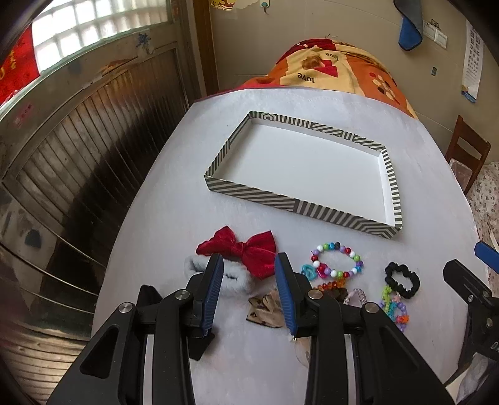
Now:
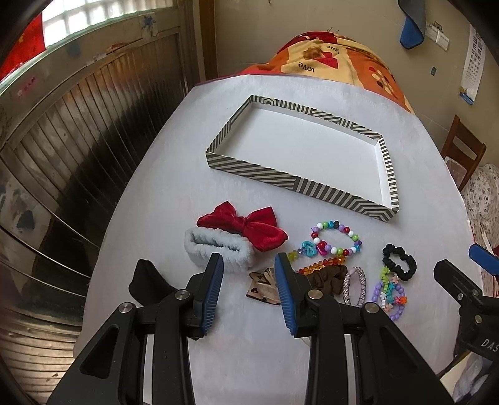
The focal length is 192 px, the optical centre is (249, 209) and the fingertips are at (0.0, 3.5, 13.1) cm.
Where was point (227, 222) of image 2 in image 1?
[226, 248]
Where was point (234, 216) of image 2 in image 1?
[233, 242]
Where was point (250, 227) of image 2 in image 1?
[249, 253]
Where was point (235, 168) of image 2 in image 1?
[235, 191]
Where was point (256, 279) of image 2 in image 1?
[255, 305]
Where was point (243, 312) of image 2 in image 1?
[243, 334]
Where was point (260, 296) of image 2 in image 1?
[260, 320]
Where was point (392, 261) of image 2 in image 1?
[394, 280]
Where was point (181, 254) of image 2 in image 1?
[183, 280]
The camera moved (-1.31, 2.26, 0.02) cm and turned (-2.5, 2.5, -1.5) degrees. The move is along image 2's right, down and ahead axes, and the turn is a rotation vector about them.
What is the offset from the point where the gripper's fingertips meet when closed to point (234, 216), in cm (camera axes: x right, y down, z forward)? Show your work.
Same point in image 1: (233, 242)
Lens distortion: small
Corrected for the turn = (233, 242) rotated by (2.5, -2.5, 1.5) degrees = (224, 233)
Parallax in y = 233 - 216 = 17 px
Pixels from centre = 233 - 209 = 24 px
Depth = (focal length × move down - pixels from centre × move ahead) / parallax = (192 × 2.26 - 24 × 0.02) / 17 = (433.92 - 0.48) / 17 = 433.44 / 17 = 25.5 cm
Right of the camera = (x - centre x) × depth / focal length = (234 - 249) × 25.5 / 192 = -2.0 cm
Down from the camera = (y - centre y) × depth / focal length = (216 - 209) × 25.5 / 192 = 0.9 cm
Offset = (right, down, depth) - fingertips = (-2.0, 0.9, 25.5) - (0.0, 3.5, 13.1) = (-2.0, -2.6, 12.4) cm
Would the fingertips close on that exact spot? no
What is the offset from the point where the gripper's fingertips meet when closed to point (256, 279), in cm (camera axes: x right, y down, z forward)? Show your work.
Same point in image 1: (255, 305)
Lens distortion: too large to triangulate
Estimated depth ≈ 21.1 cm
Right of the camera ≈ 0.8 cm
Down from the camera ≈ 8.2 cm
Offset = (right, down, depth) - fingertips = (0.8, 8.2, 21.1) - (0.0, 3.5, 13.1) = (0.8, 4.7, 8.0) cm
Would the fingertips close on that exact spot? no
